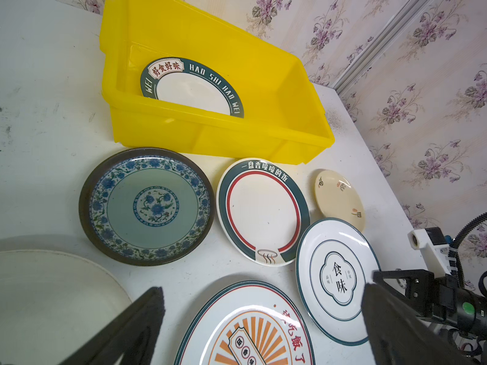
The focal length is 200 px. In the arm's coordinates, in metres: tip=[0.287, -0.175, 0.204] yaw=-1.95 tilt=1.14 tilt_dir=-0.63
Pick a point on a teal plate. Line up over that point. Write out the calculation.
Teal plate: at (147, 205)
Spot straight below the gripper: (183, 319)
Error right in the image ≈ -0.071 m
Error up in the image ≈ 0.115 m
Image right, in the arm's axes = (cos(yaw), sin(yaw)) = (cos(-1.95), sin(-1.95)) = (-0.370, -0.929)
Image up, in the arm's axes = (-sin(yaw), cos(yaw)) = (0.929, -0.370)
Move = error right · image right + error up · image up = -0.071 · (-0.370, -0.929) + 0.115 · (0.929, -0.370) = (0.133, 0.023) m
New position = tip + move = (0.287, -0.175) + (0.133, 0.023) = (0.420, -0.152) m
Length of the move = √(0.133² + 0.023²) = 0.135 m
Already lined up (within 0.02 m)? 0.135 ≥ 0.02, so no
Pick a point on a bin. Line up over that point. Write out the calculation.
Bin: at (213, 135)
Spot straight below the gripper: (183, 319)
Error right in the image ≈ -0.013 m, after correcting for the viewing angle (in raw pixels, the point is right of the landing spot)
Error up in the image ≈ 0.207 m
Image right, in the arm's axes = (cos(yaw), sin(yaw)) = (cos(-1.95), sin(-1.95)) = (-0.370, -0.929)
Image up, in the arm's axes = (-sin(yaw), cos(yaw)) = (0.929, -0.370)
Move = error right · image right + error up · image up = -0.013 · (-0.370, -0.929) + 0.207 · (0.929, -0.370) = (0.197, -0.065) m
New position = tip + move = (0.287, -0.175) + (0.197, -0.065) = (0.484, -0.240) m
Length of the move = √(0.197² + (-0.065)²) = 0.207 m
Already lined up (within 0.02 m)? 0.207 ≥ 0.02, so no
